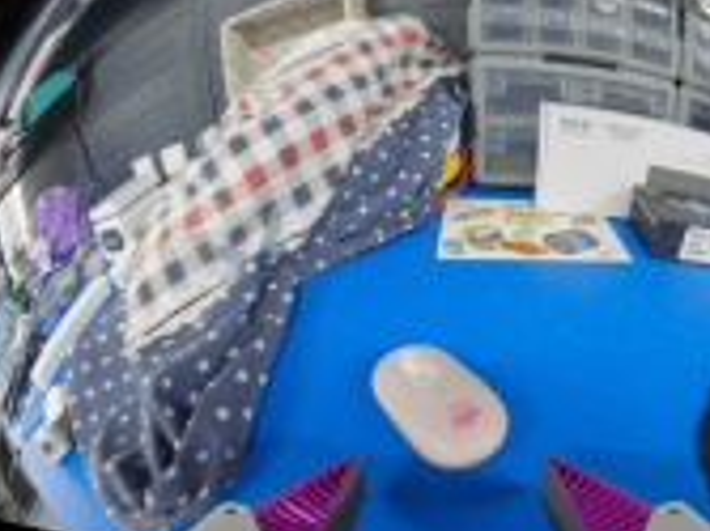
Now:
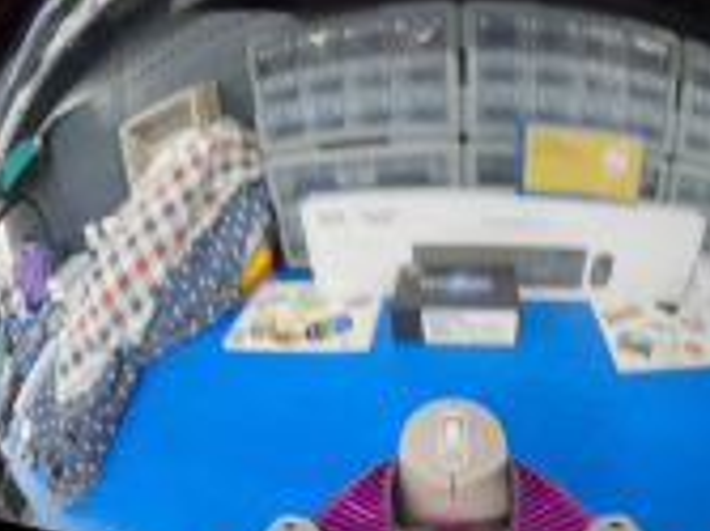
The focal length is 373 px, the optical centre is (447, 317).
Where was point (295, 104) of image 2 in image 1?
[519, 8]
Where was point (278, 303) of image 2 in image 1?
[486, 216]
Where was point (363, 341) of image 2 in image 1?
[622, 254]
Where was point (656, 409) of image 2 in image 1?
out of view
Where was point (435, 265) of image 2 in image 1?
[668, 190]
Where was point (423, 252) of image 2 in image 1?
[658, 176]
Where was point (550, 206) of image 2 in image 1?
out of view
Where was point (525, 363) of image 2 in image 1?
out of view
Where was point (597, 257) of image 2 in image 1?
out of view
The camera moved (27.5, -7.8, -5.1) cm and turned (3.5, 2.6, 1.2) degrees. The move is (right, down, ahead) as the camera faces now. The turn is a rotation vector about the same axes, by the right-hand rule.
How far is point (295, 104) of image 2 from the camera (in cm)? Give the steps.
Same point in image 1: (519, 8)
Lens distortion: too large to triangulate
Depth by eye ≈ 41.5 cm
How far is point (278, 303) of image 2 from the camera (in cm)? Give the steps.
Same point in image 1: (486, 216)
Lens distortion: too large to triangulate
Depth by eye ≈ 51.4 cm
